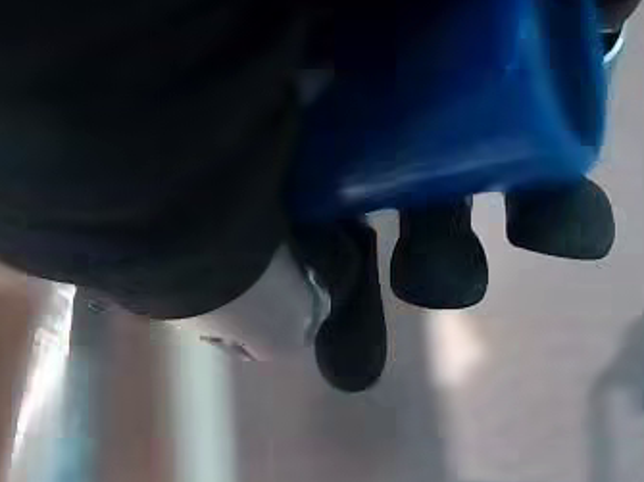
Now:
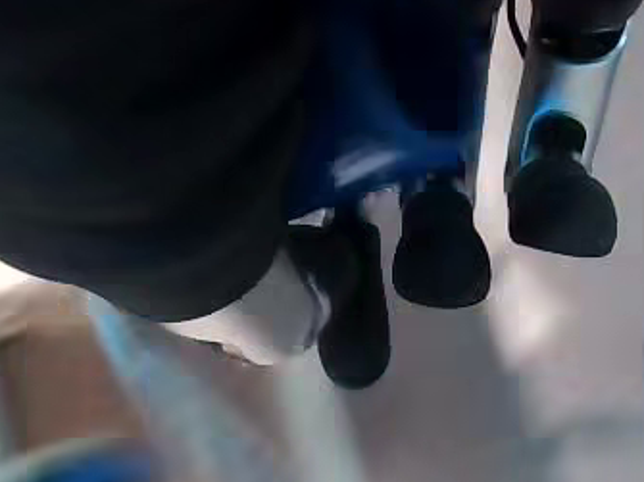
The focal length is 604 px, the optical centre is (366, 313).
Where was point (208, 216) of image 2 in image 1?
on the gripper
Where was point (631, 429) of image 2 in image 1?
out of view
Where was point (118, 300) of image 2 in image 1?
on the gripper
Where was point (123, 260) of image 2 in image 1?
on the gripper
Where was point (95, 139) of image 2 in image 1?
on the gripper
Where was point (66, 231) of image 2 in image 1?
on the gripper
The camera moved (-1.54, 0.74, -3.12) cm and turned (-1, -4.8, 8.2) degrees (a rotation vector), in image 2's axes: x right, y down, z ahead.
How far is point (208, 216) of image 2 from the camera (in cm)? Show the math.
Match in image 1: it moves with the camera, so can't triangulate
Depth by eye: about 6.5 cm
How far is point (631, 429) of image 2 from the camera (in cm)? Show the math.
Match in image 1: out of view, so can't triangulate
Depth by eye: about 49.0 cm
